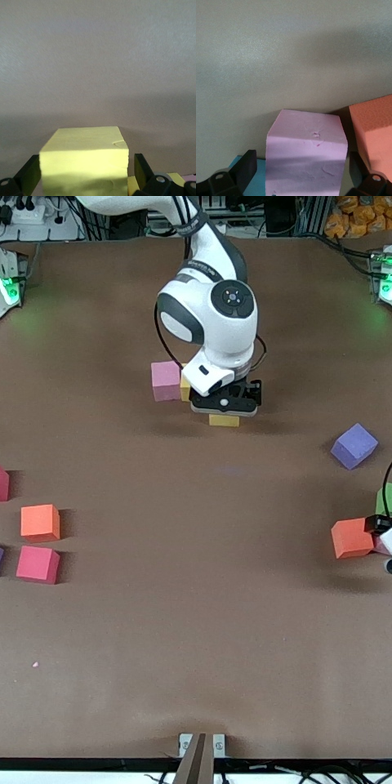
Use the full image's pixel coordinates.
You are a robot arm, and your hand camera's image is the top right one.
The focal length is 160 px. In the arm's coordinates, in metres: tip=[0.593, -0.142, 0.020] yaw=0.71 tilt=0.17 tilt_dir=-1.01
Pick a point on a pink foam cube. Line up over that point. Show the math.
Pink foam cube: pixel (306, 157)
Where the gripper would land: (303, 159)
Gap right in the image ~ 0.007 m
Gap up in the image ~ 0.026 m
Image right, in the arm's axes = (cos(yaw), sin(yaw)) = (cos(0.71), sin(0.71)) = (0.758, 0.652)
Image up, in the arm's axes = (-sin(yaw), cos(yaw)) = (-0.652, 0.758)
Move = gap right * image right + gap up * image up = 0.007 * (0.758, 0.652) + 0.026 * (-0.652, 0.758) = (-0.012, 0.024) m
Target = tip + move = (0.593, -0.142) + (-0.012, 0.024) = (0.581, -0.118) m
Length of the move = sqrt((-0.012)**2 + 0.024**2) = 0.027 m
Lined up already (within 0.02 m)? 0.027 >= 0.02, so no
